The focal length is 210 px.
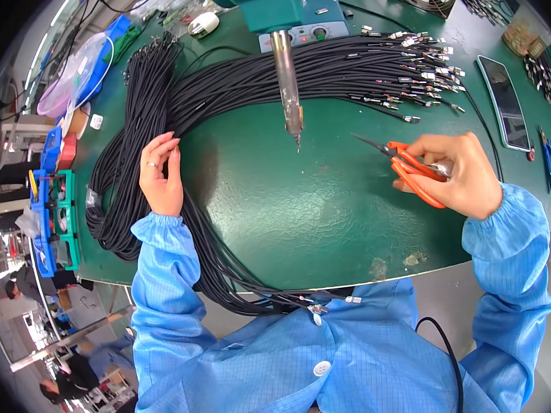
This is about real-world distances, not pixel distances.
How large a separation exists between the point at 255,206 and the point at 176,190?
4.45 inches

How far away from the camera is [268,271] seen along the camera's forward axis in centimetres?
27.8

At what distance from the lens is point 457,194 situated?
126 mm

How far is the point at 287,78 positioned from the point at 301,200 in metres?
0.156

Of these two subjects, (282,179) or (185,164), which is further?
(185,164)

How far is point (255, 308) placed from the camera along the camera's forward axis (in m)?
0.310

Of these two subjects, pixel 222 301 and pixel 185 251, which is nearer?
pixel 185 251

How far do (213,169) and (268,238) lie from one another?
130mm

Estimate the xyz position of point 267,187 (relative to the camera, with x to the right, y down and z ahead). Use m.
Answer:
(-0.011, -0.026, 0.276)

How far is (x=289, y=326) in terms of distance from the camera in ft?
0.823

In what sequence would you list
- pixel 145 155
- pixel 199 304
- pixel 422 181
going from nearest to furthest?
pixel 422 181 < pixel 145 155 < pixel 199 304

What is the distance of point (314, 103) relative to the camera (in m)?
0.248

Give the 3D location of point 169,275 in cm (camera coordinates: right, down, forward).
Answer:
(-15.0, 9.3, 25.7)

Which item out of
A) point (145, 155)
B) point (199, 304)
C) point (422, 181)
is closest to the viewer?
point (422, 181)

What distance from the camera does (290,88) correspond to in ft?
0.459

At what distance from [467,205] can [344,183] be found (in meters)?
0.148

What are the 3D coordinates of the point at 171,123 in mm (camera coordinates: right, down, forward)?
(-174, -139, 300)

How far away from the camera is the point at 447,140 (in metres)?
0.127

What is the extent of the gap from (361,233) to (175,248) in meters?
0.241

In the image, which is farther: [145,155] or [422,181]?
[145,155]

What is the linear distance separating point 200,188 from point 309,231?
0.575ft

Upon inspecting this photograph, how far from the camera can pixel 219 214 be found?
296mm

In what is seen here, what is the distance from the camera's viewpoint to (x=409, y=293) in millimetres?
375
